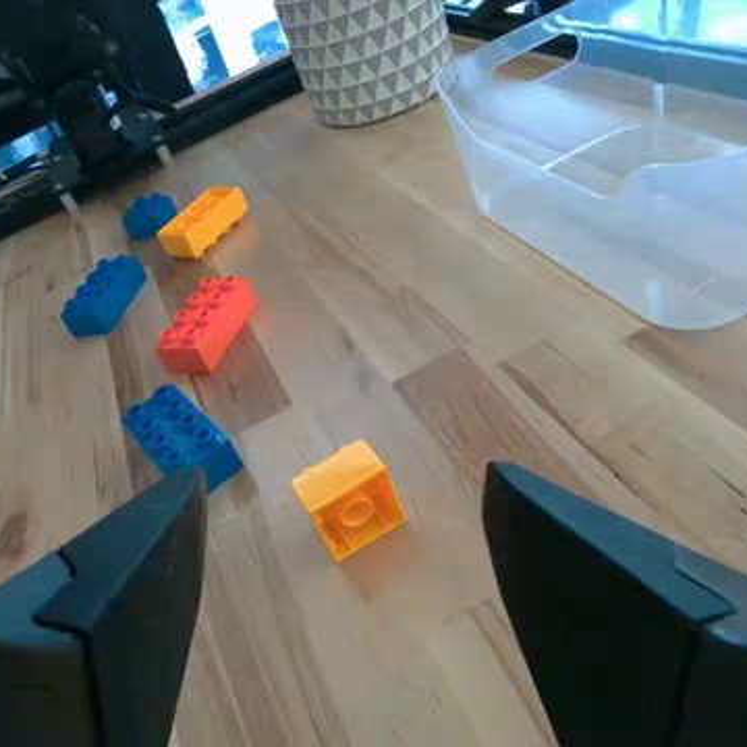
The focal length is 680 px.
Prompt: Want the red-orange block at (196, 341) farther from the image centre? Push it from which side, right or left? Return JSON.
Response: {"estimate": "right"}

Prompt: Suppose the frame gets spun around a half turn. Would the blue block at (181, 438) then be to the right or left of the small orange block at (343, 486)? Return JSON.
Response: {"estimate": "right"}

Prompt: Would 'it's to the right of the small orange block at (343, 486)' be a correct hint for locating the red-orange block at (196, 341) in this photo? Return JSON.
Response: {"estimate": "no"}

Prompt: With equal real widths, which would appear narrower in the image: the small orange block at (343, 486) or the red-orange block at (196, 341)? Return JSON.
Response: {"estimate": "the red-orange block"}

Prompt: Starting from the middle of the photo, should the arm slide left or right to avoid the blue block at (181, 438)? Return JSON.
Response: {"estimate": "right"}

